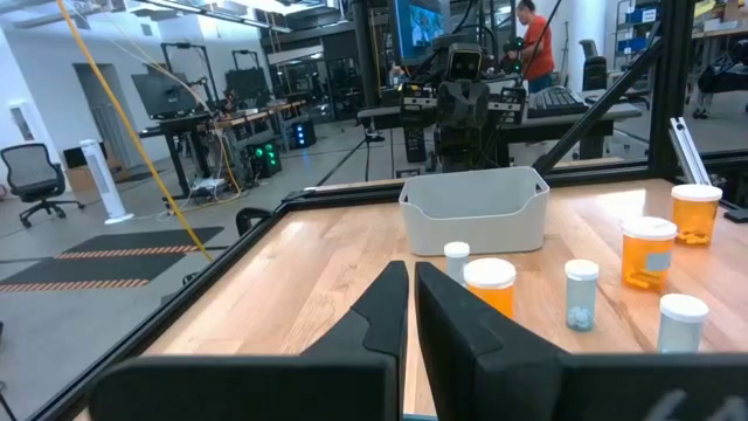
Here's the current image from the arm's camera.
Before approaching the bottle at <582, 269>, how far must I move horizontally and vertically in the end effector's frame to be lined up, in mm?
Aligning the claw with the bottle at <582, 269> in the end effector's frame takes 167 millimeters right and 101 millimeters down.
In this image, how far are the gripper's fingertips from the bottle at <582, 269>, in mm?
It's 275 millimeters.
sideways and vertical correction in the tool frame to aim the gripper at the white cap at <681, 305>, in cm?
Move the gripper 20 centimeters right and 10 centimeters down.
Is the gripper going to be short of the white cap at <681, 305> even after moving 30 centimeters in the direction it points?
nope
